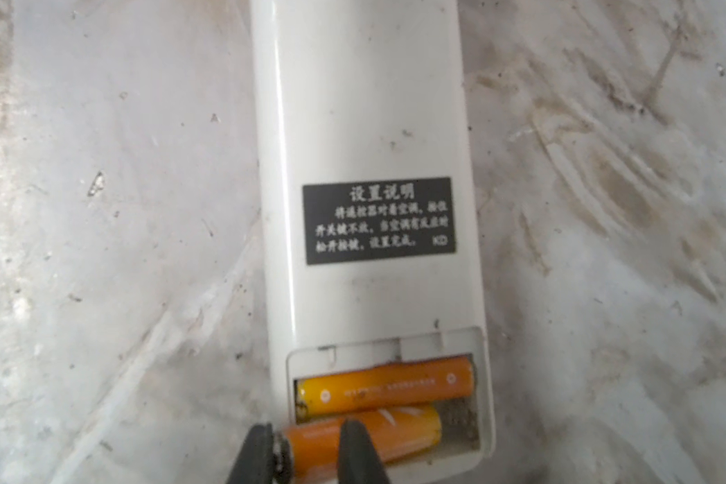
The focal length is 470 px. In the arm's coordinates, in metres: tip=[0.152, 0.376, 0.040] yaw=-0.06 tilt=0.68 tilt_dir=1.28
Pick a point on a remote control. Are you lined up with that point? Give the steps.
Remote control: pixel (357, 93)
Going straight down, the gripper lands at: (299, 445)
Offset right in the image ≈ 0.015 m
Offset up in the image ≈ 0.073 m
Image right, in the arm's axes = (cos(yaw), sin(yaw)) = (cos(-0.06), sin(-0.06)) = (0.998, -0.060)
Image up, in the arm's axes = (-sin(yaw), cos(yaw)) = (0.060, 0.998)
Move = offset right · image right + offset up · image up = 0.015 · (0.998, -0.060) + 0.073 · (0.060, 0.998) = (0.019, 0.072) m
New position = tip + move = (0.152, 0.376) + (0.019, 0.072) = (0.171, 0.448) m
Distance to move = √(0.019² + 0.072²) = 0.074 m
Lined up (within 0.02 m)? 0.074 ≥ 0.02, so no
